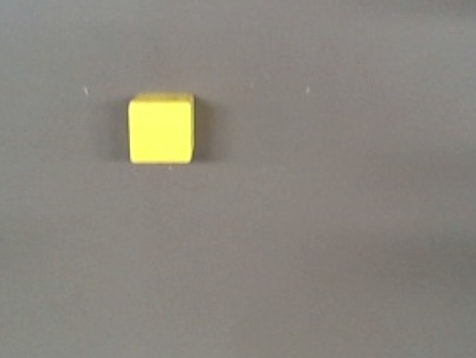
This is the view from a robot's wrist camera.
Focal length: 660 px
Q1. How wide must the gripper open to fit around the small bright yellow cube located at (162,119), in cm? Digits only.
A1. 5

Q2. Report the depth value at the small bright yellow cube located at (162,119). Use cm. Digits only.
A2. 52

